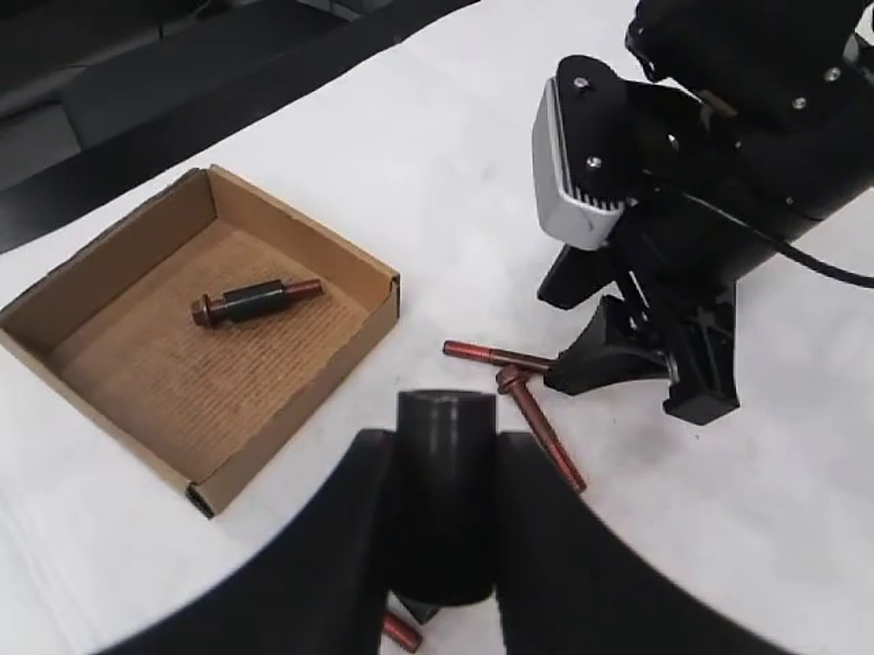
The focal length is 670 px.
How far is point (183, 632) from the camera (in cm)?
6.0
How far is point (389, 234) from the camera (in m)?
0.439
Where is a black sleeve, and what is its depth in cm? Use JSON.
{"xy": [443, 517], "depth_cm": 10.3}
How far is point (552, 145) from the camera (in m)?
0.235
